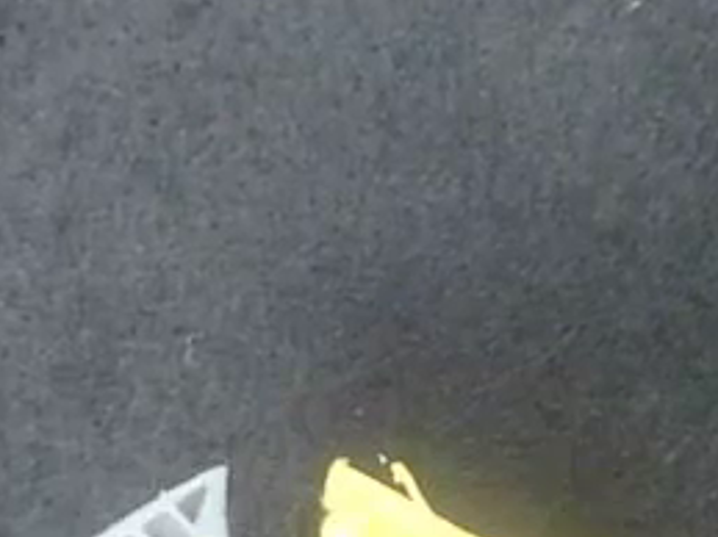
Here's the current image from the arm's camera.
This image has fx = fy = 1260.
Give the 3D distance separating pixel <381, 328> and pixel <716, 441>. (in centimetres)

4.3

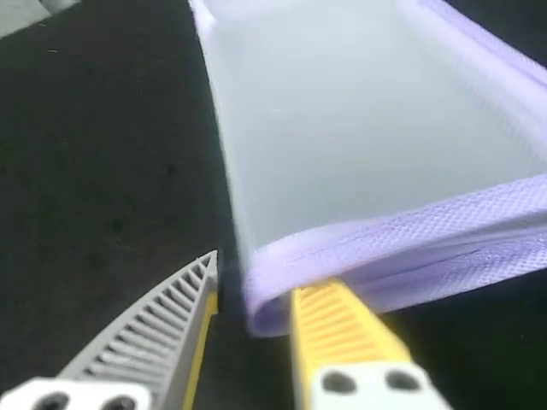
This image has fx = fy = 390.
Give the 3D distance separating pixel <34, 230> and pixel <186, 131>. (in centimetres)

10.0

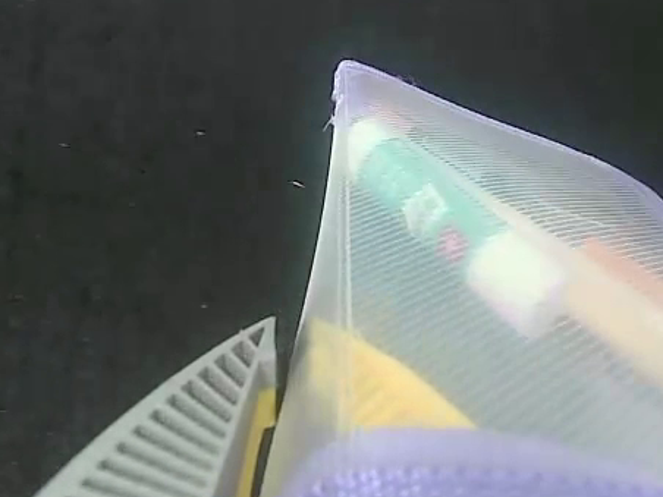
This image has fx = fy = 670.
Give the 3D distance separating pixel <192, 227> and pixel <653, 113>. (in centimetres)

18.6

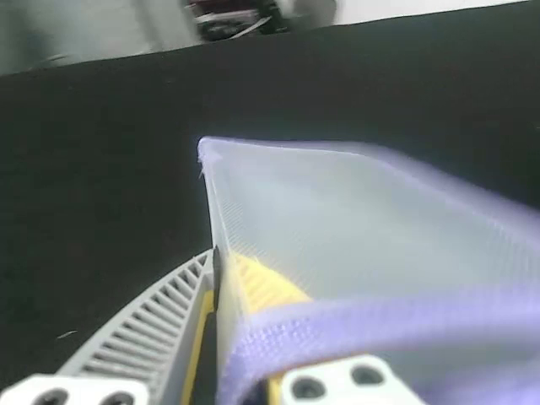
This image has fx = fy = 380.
Give the 3D distance separating pixel <456, 66> and pixel <130, 325>. (in centimetres)

39.9

